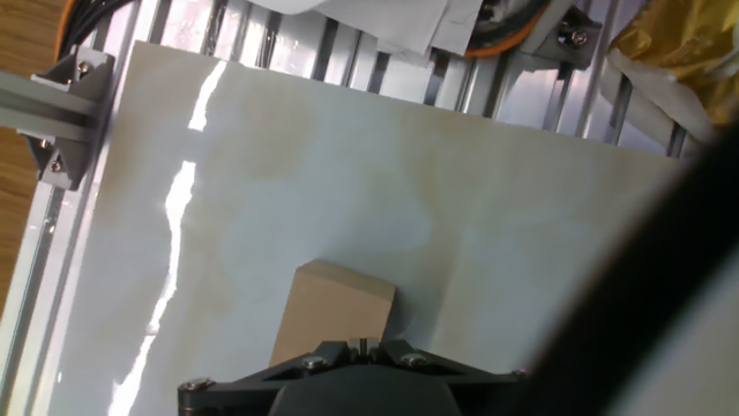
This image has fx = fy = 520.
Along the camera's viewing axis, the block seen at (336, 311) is 11.6 inches out.
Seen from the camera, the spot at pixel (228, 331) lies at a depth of 14.2 inches.
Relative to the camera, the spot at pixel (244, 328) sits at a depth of 14.2 inches.
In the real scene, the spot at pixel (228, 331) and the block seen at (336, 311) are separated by 4.3 inches, point to point.
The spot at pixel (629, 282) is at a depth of 13.3 inches.
